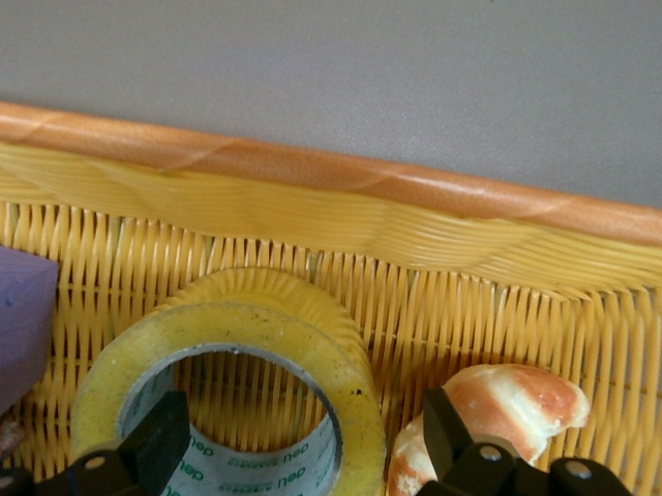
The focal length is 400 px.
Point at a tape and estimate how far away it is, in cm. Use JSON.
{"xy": [265, 314], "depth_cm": 13.0}
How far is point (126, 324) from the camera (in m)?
0.18
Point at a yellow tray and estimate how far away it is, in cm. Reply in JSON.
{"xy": [458, 271], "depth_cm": 17.5}
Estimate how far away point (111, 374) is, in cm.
13.2
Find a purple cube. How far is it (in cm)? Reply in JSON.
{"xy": [28, 276], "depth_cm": 15.5}
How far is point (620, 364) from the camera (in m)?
0.17
